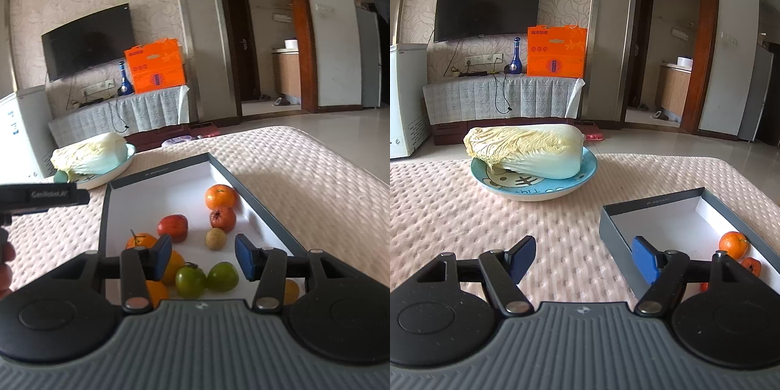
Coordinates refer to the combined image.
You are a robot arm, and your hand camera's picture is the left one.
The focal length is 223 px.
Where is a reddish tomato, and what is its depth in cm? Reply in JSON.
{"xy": [222, 219], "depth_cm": 24.2}
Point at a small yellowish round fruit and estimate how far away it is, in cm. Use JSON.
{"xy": [215, 239], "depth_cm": 23.2}
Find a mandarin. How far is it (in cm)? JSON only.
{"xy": [220, 196], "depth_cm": 27.5}
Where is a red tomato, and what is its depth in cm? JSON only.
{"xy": [173, 226], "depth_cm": 23.7}
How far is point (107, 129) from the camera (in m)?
1.664
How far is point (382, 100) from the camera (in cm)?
264.6
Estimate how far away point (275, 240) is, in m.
0.208
